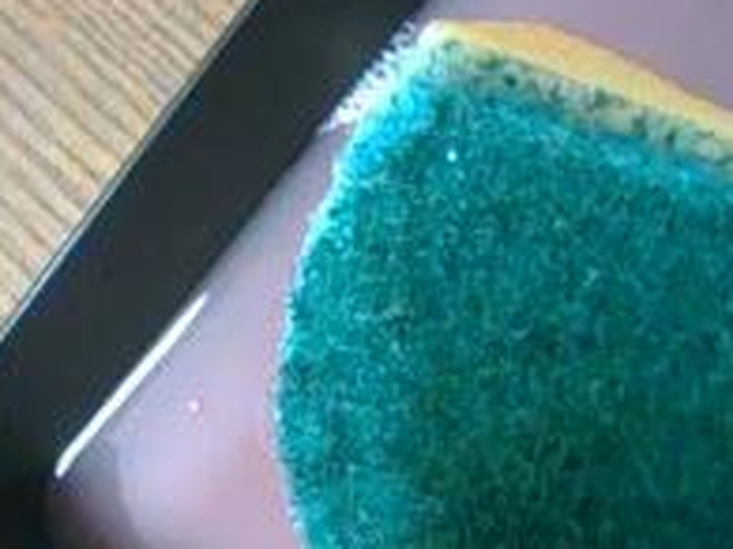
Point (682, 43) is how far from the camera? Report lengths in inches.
Roughly 8.0 in from the viewpoint.
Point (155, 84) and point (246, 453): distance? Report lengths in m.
My estimate is 0.070 m.
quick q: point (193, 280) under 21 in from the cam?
Yep
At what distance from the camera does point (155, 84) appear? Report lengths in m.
Point (155, 84) sits about 0.239 m away.
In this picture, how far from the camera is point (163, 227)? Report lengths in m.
Point (163, 227) sits about 0.213 m away.
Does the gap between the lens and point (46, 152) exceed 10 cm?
Yep
